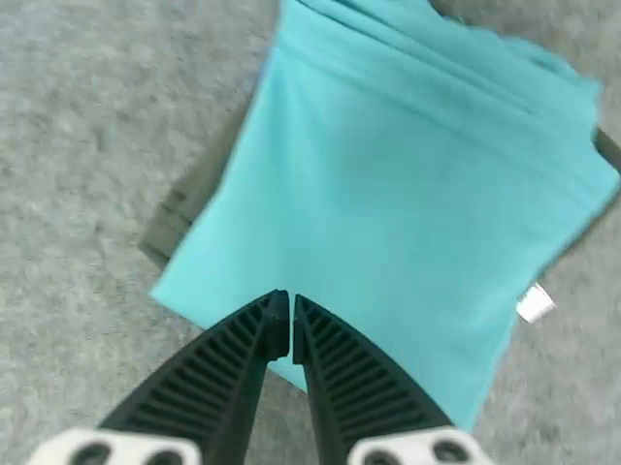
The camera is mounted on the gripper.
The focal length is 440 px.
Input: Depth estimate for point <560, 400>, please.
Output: 28.0 centimeters.
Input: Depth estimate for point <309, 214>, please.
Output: 19.9 centimeters.
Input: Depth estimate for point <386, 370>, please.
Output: 9.6 centimeters.
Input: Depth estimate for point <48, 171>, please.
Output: 24.4 centimeters.
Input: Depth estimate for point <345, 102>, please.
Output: 19.8 centimeters.
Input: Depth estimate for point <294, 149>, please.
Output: 20.0 centimeters.
